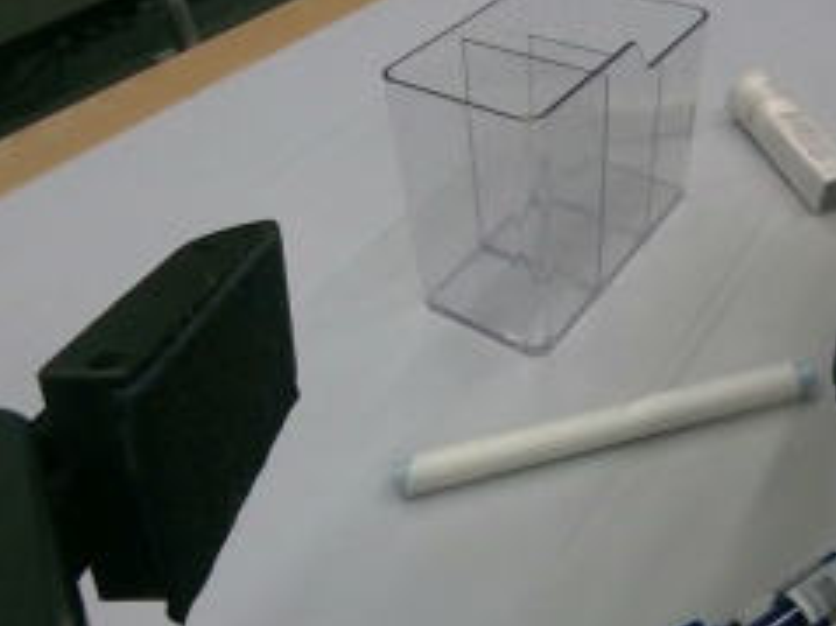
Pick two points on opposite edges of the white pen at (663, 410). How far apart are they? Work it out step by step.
Actual size ≈ 14.9 cm
Opposite edges: (393, 481), (816, 371)
Apparent size = √((816 - 393)² + (481 - 371)²) = 437 px
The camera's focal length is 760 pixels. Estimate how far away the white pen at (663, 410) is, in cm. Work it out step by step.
Distance = focal length · actual size / apparent size = 760 · 14.9 / 437 = 25.9 cm
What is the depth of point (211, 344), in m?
0.082
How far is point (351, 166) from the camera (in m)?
0.389
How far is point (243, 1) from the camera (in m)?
2.233
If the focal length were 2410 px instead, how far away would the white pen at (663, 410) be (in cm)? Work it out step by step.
Distance = focal length · actual size / apparent size = 2410 · 14.9 / 437 = 82.2 cm
